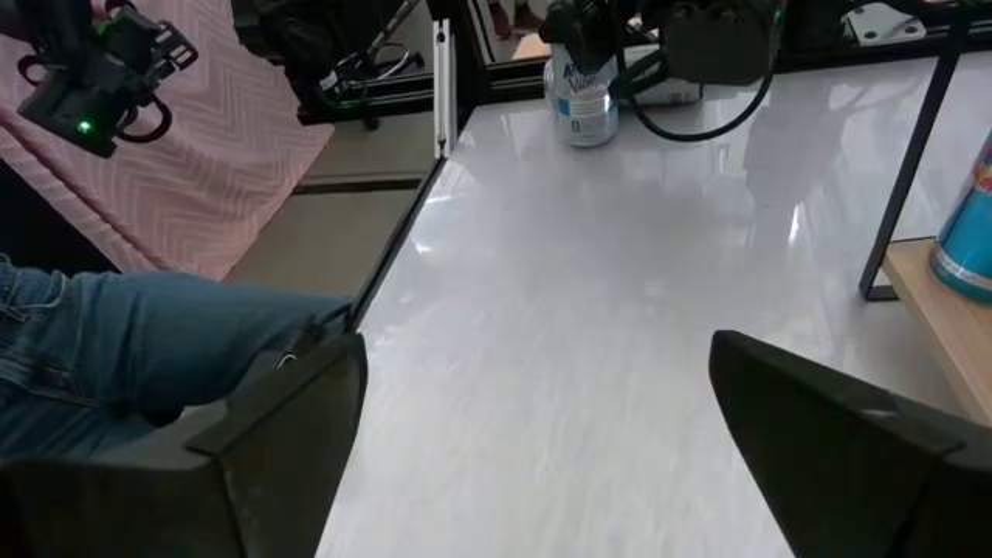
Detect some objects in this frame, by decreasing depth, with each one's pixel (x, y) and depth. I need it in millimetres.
- pink blanket: [194, 199]; 1886 mm
- blue can: [961, 258]; 245 mm
- wooden shelf: [958, 329]; 244 mm

